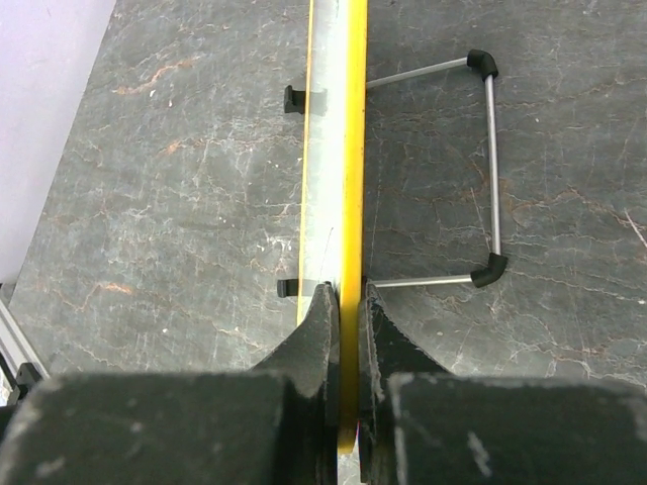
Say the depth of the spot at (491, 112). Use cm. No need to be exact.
28 centimetres from the camera.
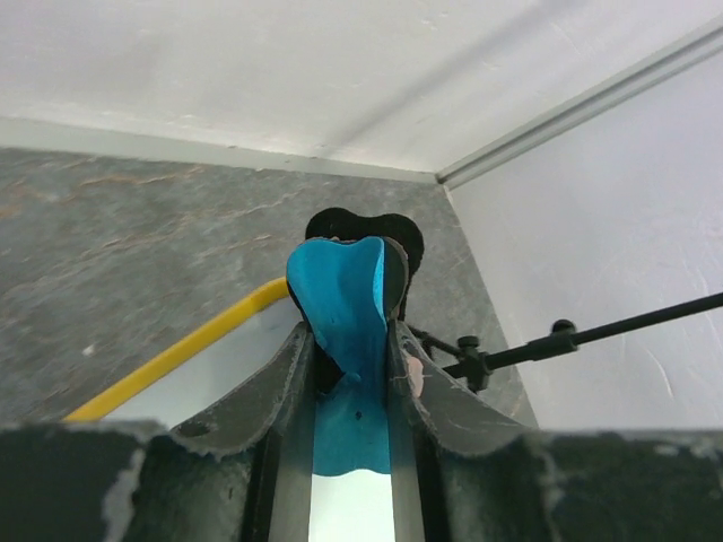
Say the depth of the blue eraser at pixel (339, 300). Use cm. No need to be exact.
13 centimetres from the camera.
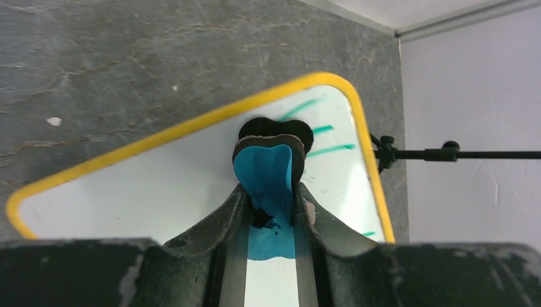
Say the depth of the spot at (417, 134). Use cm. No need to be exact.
66 centimetres from the camera.
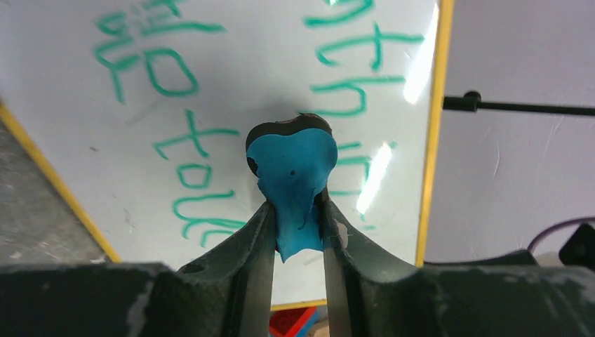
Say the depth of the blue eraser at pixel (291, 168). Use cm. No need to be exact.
13 centimetres from the camera.
